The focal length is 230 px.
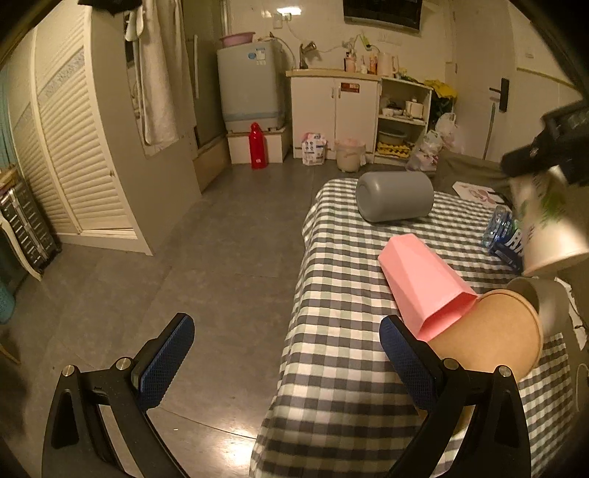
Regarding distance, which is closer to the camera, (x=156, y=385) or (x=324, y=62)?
(x=156, y=385)

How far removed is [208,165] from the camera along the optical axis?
59.40 inches

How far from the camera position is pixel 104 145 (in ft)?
2.002

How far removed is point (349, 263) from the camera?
0.237 metres

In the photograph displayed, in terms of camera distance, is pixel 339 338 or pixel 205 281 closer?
pixel 339 338

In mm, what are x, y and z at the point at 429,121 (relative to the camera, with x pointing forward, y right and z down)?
(1442, 1257, -1142)

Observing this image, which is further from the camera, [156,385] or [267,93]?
[267,93]

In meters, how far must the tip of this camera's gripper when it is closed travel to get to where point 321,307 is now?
0.076

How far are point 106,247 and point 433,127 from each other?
264.3 centimetres

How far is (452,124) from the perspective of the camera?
1.309 meters

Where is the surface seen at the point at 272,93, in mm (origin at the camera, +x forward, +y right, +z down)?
(1396, -101, -1182)

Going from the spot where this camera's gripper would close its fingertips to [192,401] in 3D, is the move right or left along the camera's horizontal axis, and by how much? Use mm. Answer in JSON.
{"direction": "left", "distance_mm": 278}

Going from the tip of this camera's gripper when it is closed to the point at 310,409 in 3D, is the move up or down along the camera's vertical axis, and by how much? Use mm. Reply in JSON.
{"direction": "down", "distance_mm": 77}

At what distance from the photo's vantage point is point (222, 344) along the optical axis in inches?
26.66

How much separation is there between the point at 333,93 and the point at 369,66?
49.2 centimetres

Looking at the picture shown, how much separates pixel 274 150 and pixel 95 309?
5.444 feet

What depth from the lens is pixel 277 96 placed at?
4.685 ft

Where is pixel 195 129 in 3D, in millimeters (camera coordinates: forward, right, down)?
(1294, -613, -832)

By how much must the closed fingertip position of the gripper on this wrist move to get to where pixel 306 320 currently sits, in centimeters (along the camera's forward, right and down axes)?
(5.9, 1.8, 2.5)

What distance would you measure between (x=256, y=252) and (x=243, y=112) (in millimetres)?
1236

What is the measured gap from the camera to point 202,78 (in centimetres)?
116.9

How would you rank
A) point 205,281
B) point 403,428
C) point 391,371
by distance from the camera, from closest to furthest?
point 403,428, point 391,371, point 205,281

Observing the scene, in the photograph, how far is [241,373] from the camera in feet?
1.977

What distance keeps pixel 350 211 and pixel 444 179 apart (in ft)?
3.007

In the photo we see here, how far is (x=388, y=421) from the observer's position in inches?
4.61

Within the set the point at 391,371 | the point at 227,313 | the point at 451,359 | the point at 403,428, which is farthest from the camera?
the point at 227,313

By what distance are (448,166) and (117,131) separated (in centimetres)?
147.6
